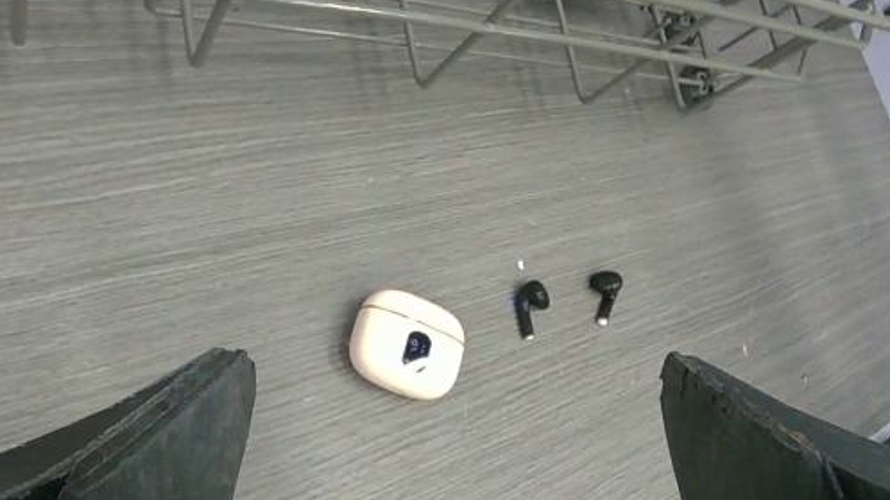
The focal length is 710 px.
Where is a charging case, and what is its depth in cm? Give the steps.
Position in the image: (405, 346)
Edges: (355, 324), (458, 365)
Apparent span = √((458 − 355)² + (365 − 324)²) = 111 px
Physical span ≈ 5.1 cm
Depth = focal length × physical span / apparent span = 710 × 5.1 / 111 = 32.6 cm
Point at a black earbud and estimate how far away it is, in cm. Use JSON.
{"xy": [532, 294], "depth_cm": 37.4}
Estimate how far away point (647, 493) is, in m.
0.392
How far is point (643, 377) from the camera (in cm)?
41.5
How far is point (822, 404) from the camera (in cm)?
50.2
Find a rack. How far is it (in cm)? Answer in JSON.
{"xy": [767, 20], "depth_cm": 34.6}
